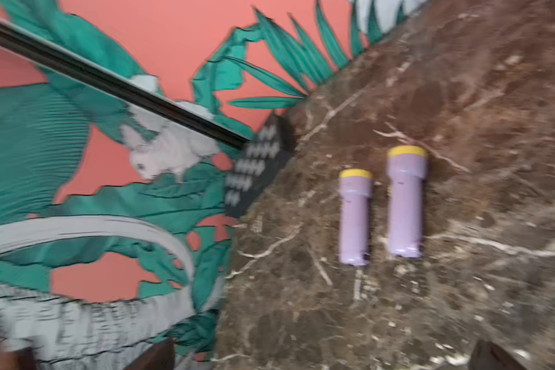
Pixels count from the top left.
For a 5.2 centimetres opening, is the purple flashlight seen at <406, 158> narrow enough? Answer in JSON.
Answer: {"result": true}
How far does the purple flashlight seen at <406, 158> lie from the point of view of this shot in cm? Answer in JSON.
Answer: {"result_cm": 35}
